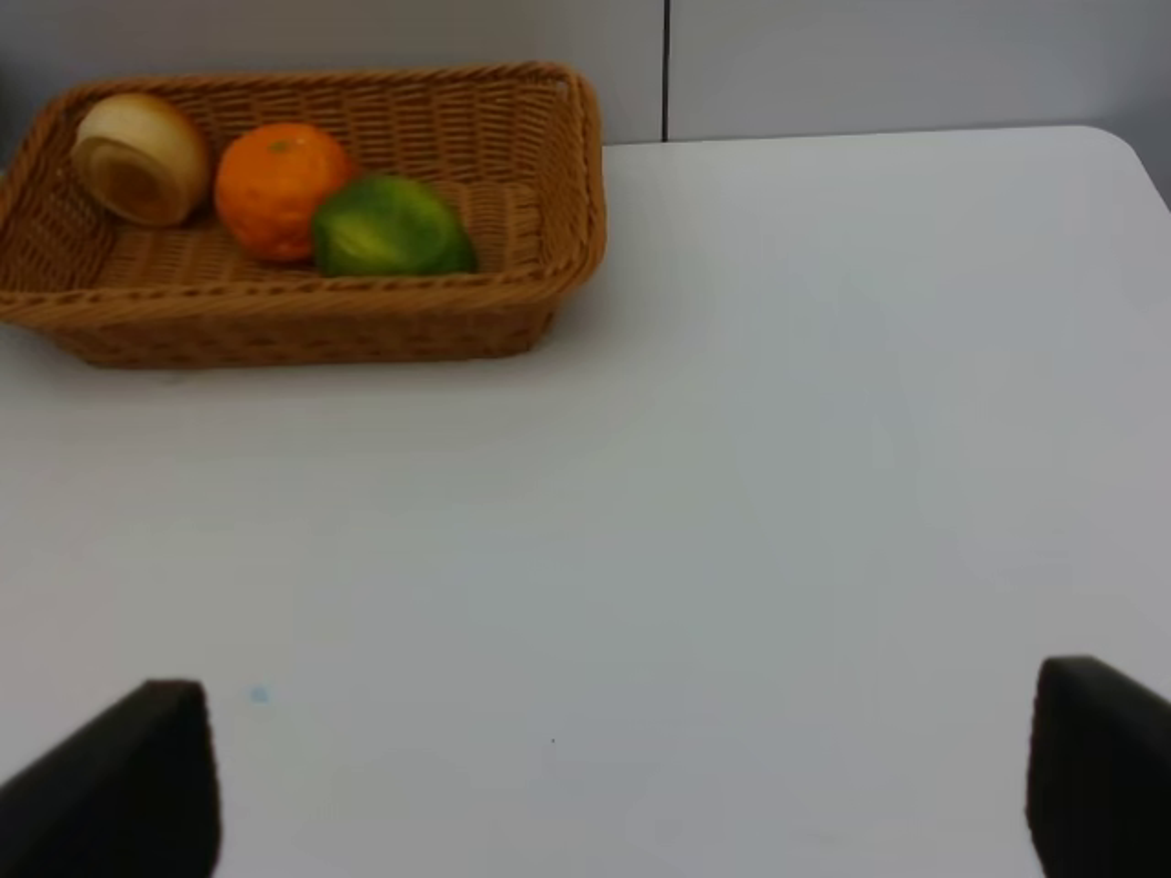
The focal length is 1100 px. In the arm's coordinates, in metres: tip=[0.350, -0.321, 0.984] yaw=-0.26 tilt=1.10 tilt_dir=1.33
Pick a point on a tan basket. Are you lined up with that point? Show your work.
Tan basket: pixel (277, 330)
Going straight down, the gripper lands: below the image
Offset right in the image ≈ -0.155 m
Offset up in the image ≈ 0.319 m
Image right, in the arm's axes = (cos(yaw), sin(yaw)) = (cos(-0.26), sin(-0.26)) = (0.966, -0.257)
Image up, in the arm's axes = (-sin(yaw), cos(yaw)) = (0.257, 0.966)
Move = offset right × image right + offset up × image up = -0.155 × (0.966, -0.257) + 0.319 × (0.257, 0.966) = (-0.068, 0.348) m
Target = tip + move = (0.350, -0.321) + (-0.068, 0.348) = (0.282, 0.027) m
Distance to move = √((-0.068)² + 0.348²) = 0.355 m
Lined up (within 0.02 m)? 0.355 ≥ 0.02, so no
